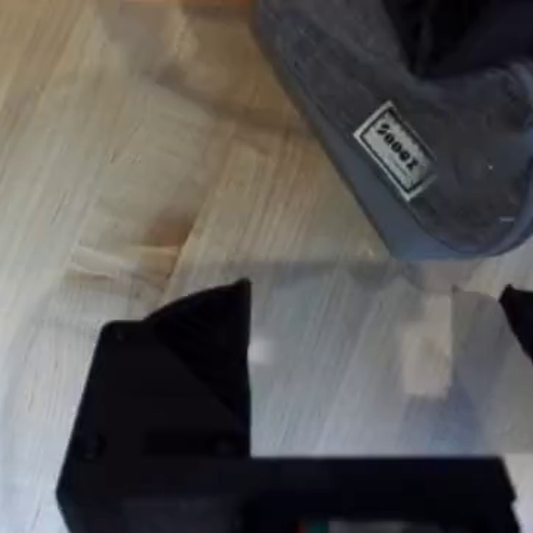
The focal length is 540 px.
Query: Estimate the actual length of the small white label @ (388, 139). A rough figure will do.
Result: I'd put the small white label @ (388, 139) at 35 mm.
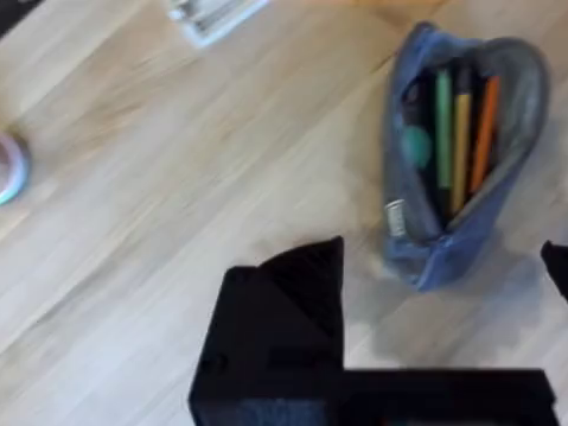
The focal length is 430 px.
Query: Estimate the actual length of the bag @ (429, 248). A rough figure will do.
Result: I'd put the bag @ (429, 248) at 228 mm.
